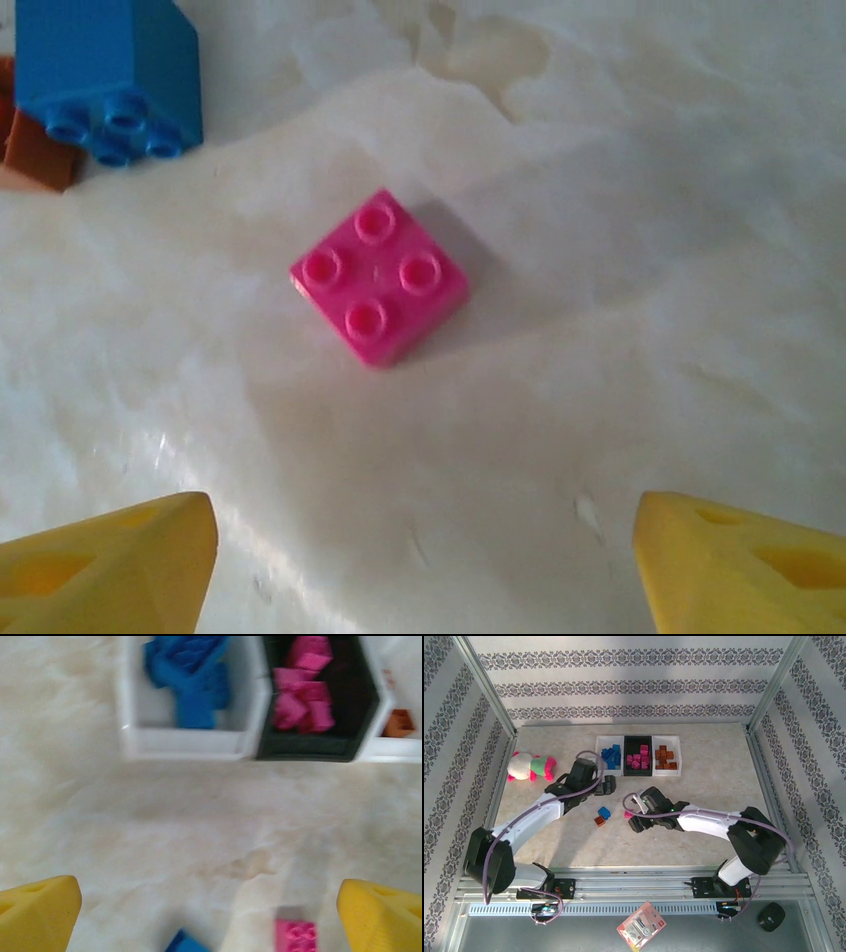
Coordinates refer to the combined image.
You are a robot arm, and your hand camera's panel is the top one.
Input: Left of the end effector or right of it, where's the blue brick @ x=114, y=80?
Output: left
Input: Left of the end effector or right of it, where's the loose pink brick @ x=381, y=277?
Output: left
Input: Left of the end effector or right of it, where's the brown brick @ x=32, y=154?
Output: left
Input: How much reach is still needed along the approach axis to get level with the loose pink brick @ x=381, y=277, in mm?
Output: approx. 46 millimetres
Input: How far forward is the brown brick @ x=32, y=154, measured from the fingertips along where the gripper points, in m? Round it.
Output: approx. 0.08 metres
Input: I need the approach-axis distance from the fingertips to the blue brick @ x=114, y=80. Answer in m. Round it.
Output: approx. 0.07 metres
